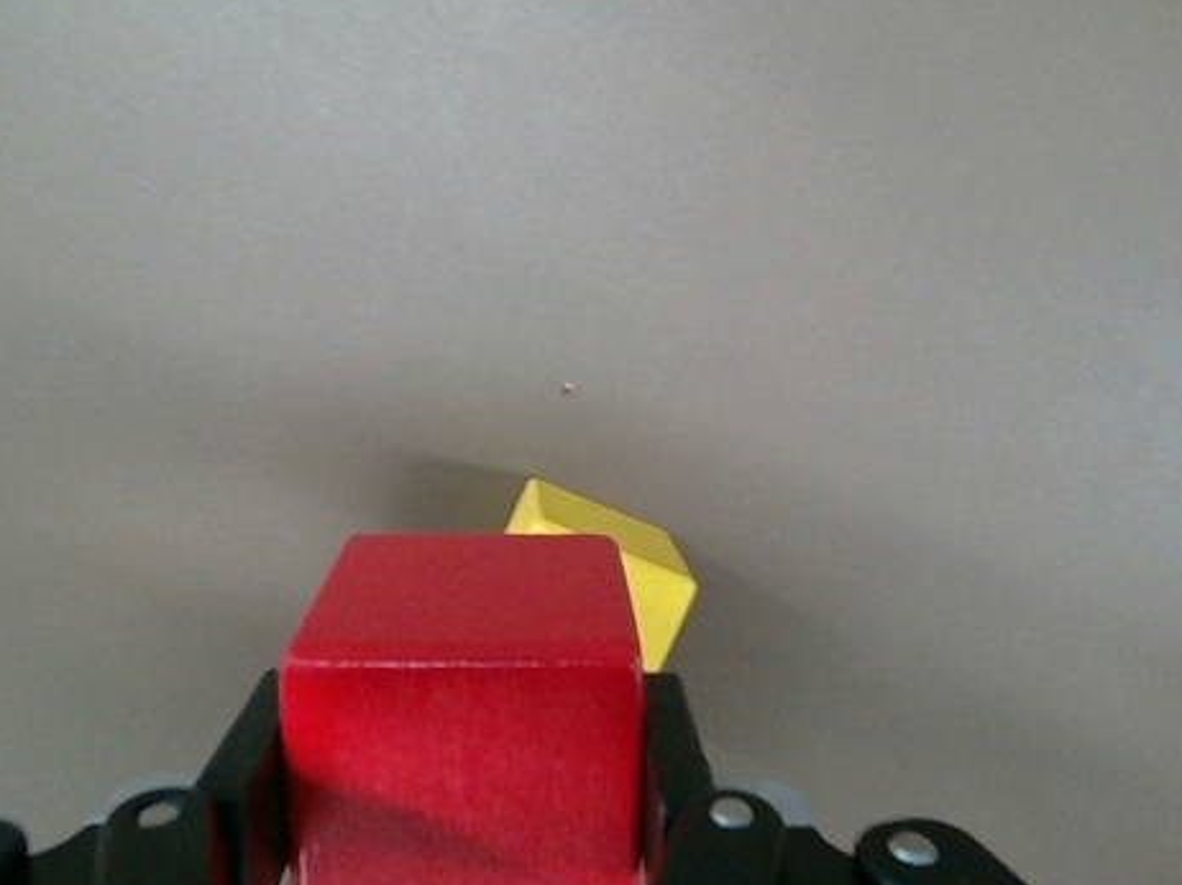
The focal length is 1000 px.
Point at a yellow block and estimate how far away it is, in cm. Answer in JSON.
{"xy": [551, 512], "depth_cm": 28.5}
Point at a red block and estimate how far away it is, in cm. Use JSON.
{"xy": [459, 671], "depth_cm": 13.3}
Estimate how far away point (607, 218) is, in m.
0.305
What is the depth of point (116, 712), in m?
0.319
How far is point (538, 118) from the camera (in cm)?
30.1
